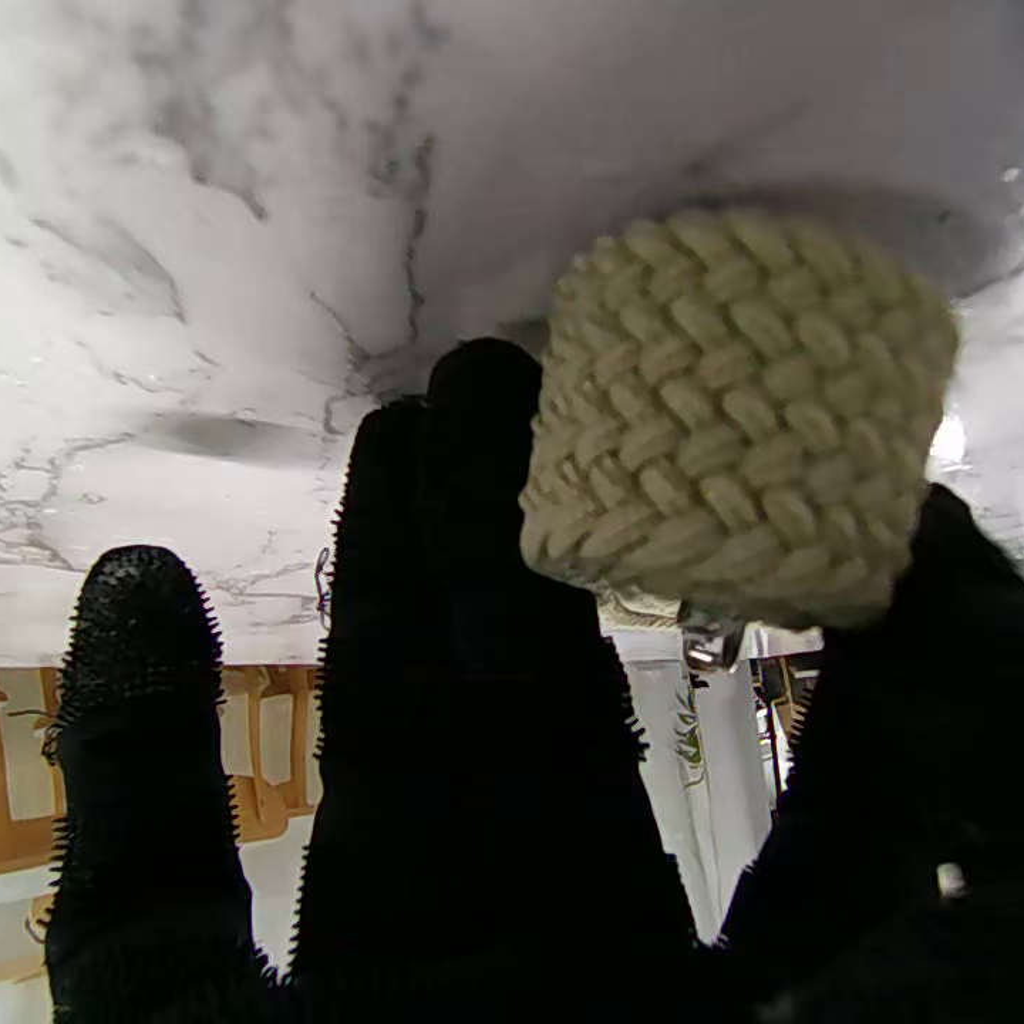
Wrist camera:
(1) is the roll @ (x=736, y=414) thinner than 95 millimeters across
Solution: Yes
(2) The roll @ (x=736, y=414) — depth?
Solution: Around 7.2 centimeters
